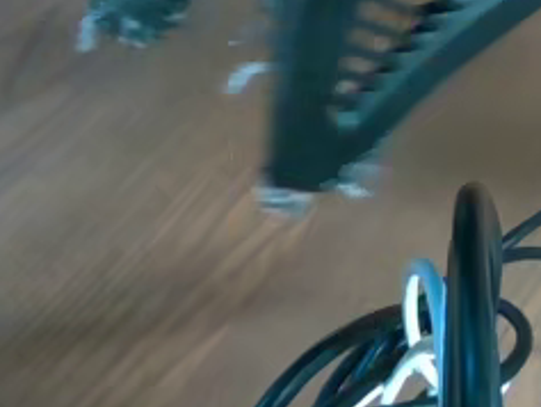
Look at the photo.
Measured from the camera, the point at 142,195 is fifty-six centimetres away.
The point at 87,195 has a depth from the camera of fifty-seven centimetres.
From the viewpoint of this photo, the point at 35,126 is sixty centimetres away.
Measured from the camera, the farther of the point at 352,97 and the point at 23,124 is the point at 23,124.
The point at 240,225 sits fifty-five centimetres from the camera.
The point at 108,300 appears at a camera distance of fifty-two centimetres.
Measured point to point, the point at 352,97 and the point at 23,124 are fifty-one centimetres apart.
